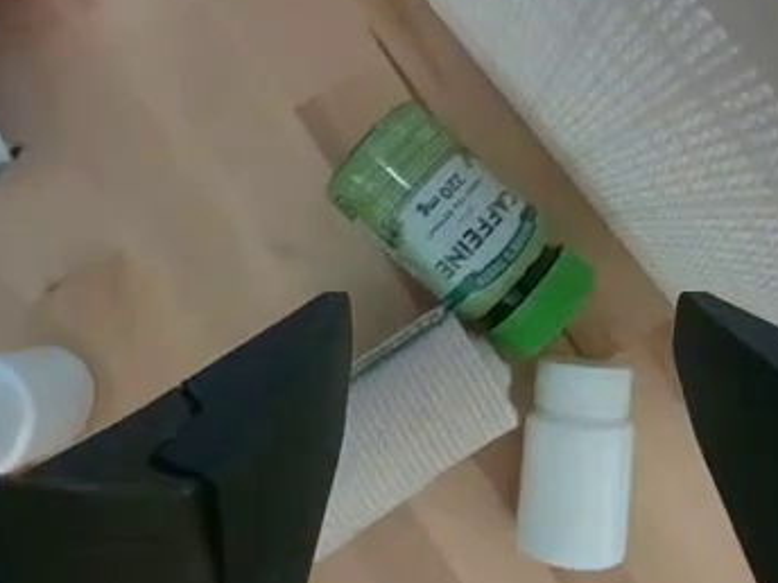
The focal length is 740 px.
<question>Is it left or right that the small white bottle near column 568, row 459 needs to move in order to be horizontally centred in the image?</question>
<answer>Left</answer>
<question>Is the width of the small white bottle near column 568, row 459 shorter than 1.9cm?</question>
<answer>No</answer>
<question>To move the green bottle near column 455, row 233 onto the spot where the small white bottle near column 568, row 459 is, which way and how far in camera left/right, up/down and forward/back? Give it in cm. Roughly is fine.</question>
<answer>4cm to the right, then 8cm down, then 1cm forward</answer>
<question>camera frame: the location of the bandage roll near column 417, row 425 relative to the green bottle near column 455, row 233, as left/right, up/down, forward/back distances? Give it in cm. Roughly is fine.</question>
<answer>1cm to the left, then 7cm down, then 1cm forward</answer>
